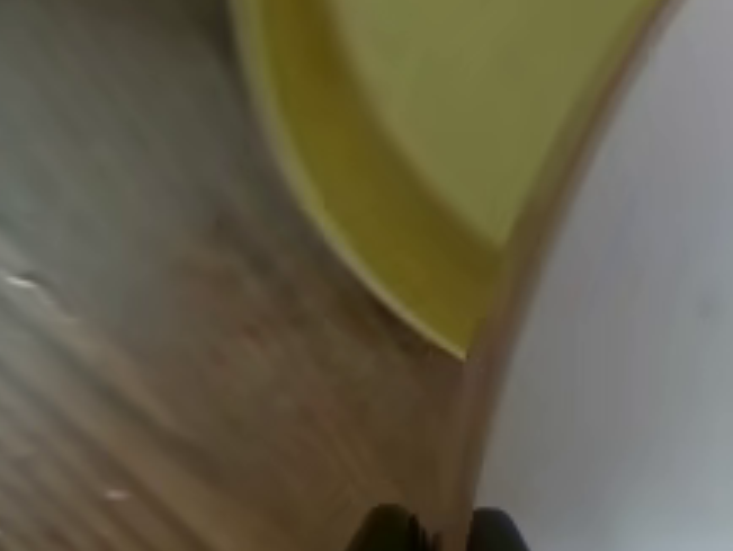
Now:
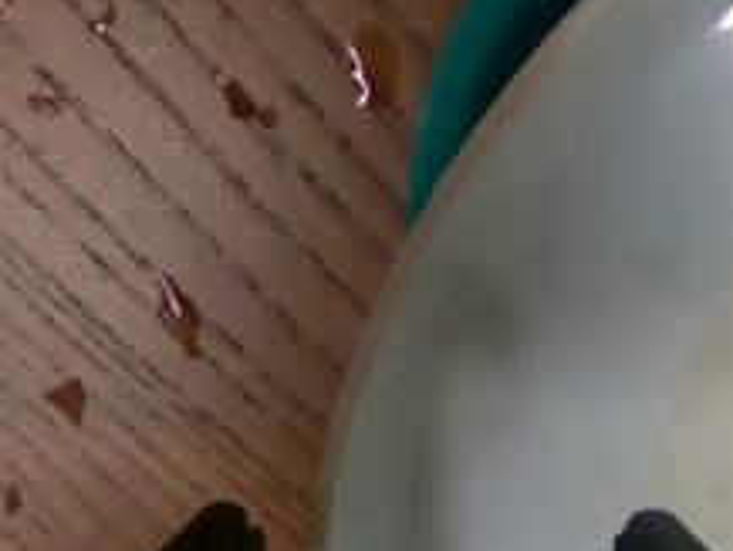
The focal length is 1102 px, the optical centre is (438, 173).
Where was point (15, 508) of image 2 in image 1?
out of view
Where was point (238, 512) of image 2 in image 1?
on the gripper
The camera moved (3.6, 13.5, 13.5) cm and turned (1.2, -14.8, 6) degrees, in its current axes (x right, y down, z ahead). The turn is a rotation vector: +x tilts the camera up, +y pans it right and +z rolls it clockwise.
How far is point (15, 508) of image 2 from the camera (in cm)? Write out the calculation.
In image 1: out of view, so can't triangulate
Estimated depth ≈ 15.0 cm
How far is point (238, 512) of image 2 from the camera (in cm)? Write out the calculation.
In image 1: it moves with the camera, so can't triangulate
Estimated depth ≈ 9.1 cm
